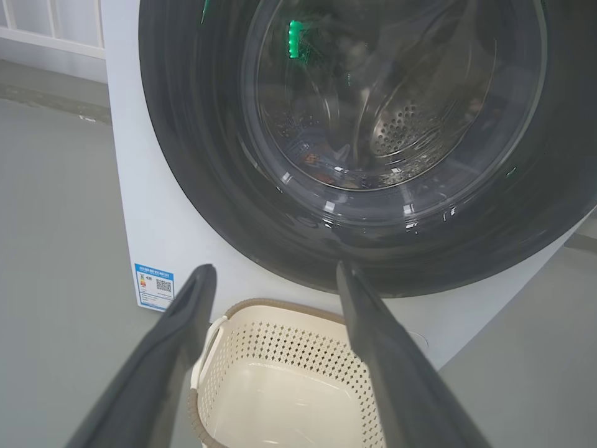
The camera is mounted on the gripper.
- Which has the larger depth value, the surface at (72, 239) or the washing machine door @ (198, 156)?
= surface at (72, 239)
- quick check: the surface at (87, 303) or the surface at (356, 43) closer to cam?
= surface at (356, 43)
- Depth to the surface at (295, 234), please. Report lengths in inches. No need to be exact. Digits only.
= 15
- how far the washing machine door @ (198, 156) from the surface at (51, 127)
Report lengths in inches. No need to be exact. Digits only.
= 41
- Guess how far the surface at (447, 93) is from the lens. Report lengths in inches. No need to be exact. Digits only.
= 12
